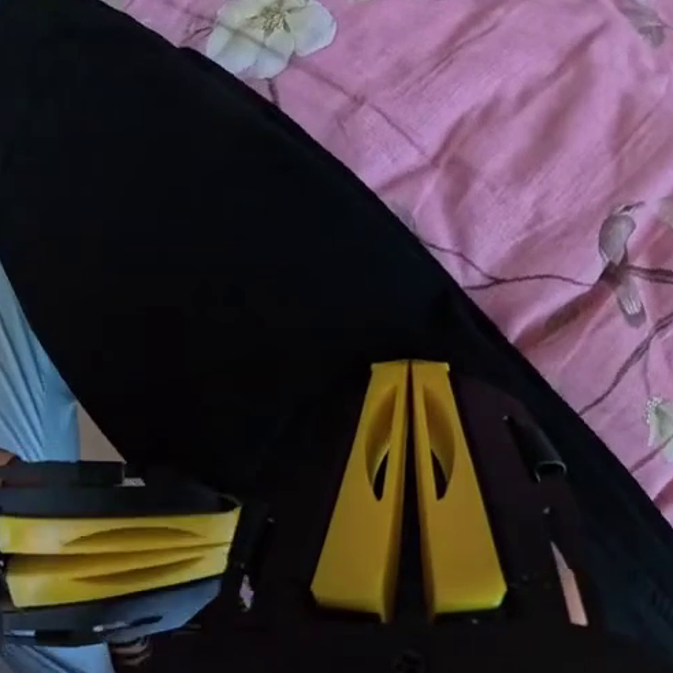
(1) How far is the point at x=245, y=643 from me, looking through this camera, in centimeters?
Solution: 4.6 cm
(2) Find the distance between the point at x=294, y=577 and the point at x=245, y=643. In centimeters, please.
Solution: 1.6 cm
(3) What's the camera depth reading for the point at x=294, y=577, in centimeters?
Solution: 6.0 cm
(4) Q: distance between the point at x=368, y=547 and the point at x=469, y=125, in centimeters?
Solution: 19.9 cm
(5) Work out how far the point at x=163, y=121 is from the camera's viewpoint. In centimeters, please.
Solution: 21.7 cm
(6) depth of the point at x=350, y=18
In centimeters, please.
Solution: 19.8 cm
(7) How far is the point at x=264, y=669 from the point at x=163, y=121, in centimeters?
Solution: 27.3 cm
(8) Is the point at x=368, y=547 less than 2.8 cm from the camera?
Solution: No
